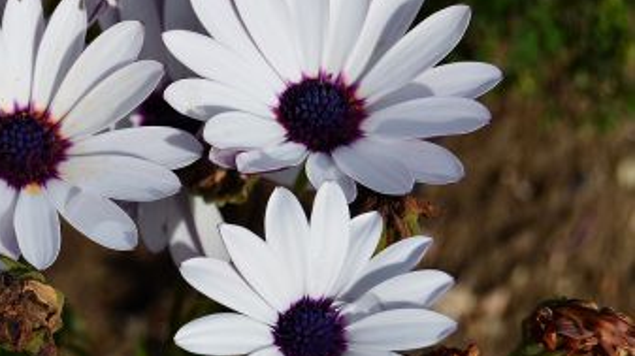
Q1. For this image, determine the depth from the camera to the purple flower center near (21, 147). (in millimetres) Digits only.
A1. 385

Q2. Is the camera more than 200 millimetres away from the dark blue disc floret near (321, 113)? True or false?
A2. true

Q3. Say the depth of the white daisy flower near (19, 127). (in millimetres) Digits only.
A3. 390

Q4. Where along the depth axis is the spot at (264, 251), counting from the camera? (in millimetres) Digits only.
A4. 372

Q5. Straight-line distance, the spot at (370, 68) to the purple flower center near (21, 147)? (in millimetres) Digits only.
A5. 68

